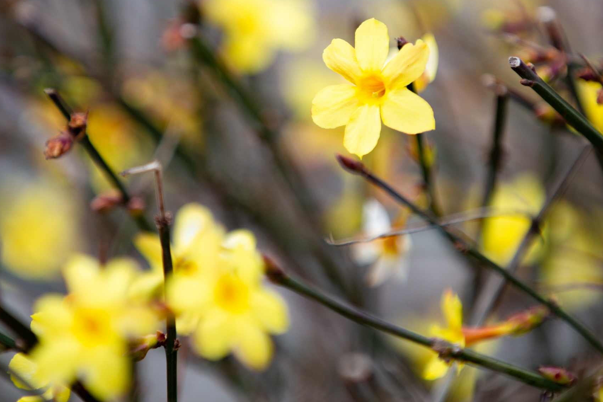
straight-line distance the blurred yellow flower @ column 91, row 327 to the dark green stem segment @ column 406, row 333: 5.9 cm
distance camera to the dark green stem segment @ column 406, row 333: 15.2 cm
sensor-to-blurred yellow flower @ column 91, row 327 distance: 13.7 cm
